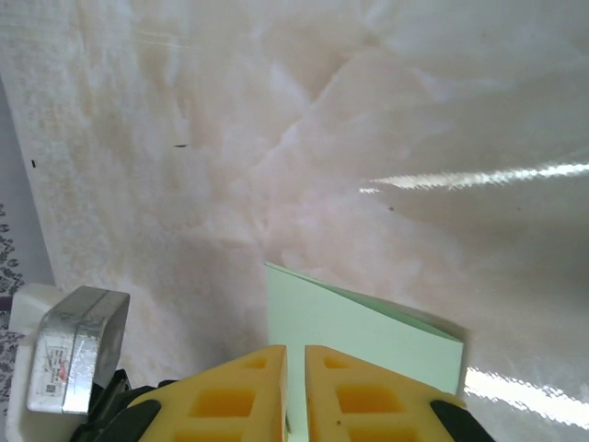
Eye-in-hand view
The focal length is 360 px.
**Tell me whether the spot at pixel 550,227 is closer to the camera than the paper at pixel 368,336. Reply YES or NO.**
YES

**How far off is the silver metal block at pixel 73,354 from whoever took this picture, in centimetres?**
Close to 13 cm.

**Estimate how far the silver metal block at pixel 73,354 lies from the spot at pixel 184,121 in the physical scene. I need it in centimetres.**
About 12 cm apart.

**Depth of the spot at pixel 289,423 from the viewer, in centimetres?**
18 cm from the camera.

